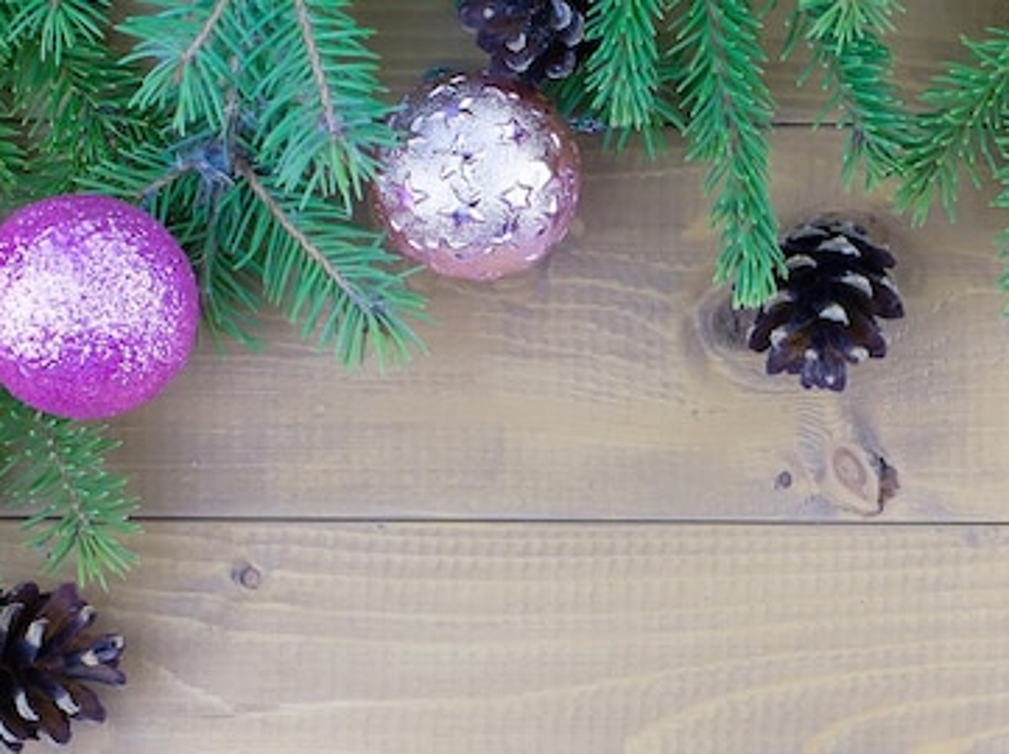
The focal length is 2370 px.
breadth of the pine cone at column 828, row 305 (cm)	4.6
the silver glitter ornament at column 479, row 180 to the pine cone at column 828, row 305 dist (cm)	10.0
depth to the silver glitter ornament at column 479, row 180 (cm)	62.1
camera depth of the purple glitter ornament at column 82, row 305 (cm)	59.3
